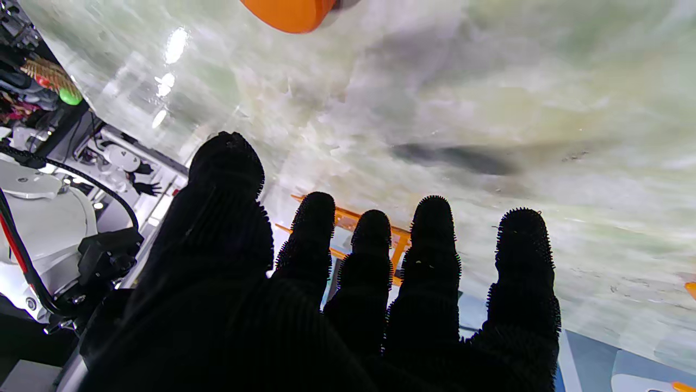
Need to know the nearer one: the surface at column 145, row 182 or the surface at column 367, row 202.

surface at column 367, row 202

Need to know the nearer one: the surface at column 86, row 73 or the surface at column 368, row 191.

surface at column 368, row 191

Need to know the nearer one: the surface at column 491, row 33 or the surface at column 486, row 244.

surface at column 491, row 33

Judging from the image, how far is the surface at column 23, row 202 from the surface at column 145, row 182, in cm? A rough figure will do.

240

